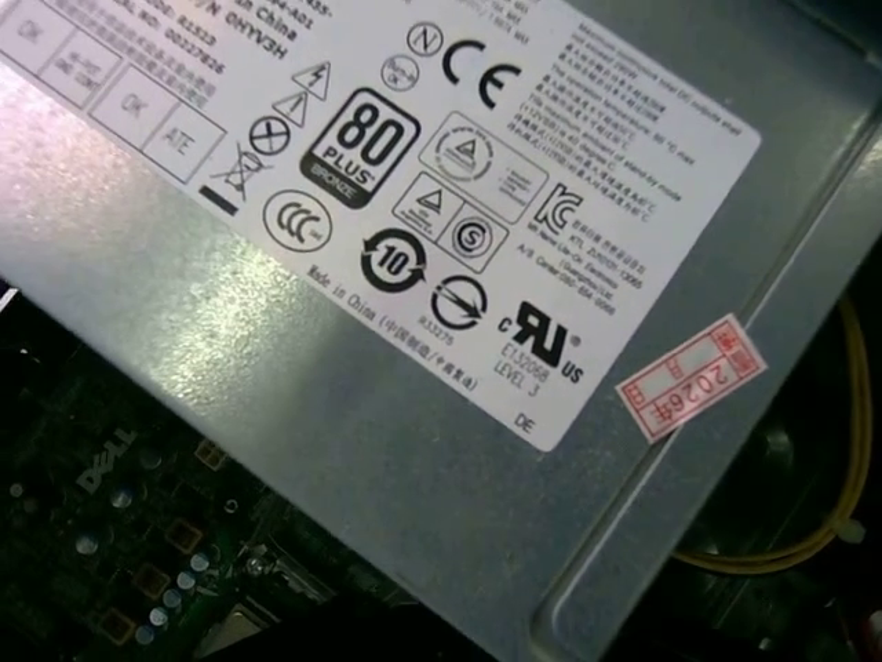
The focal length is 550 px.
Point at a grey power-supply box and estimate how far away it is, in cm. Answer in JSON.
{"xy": [383, 237], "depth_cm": 5.8}
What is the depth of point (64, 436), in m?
0.195
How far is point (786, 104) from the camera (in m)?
0.060
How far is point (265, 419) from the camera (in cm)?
5.7
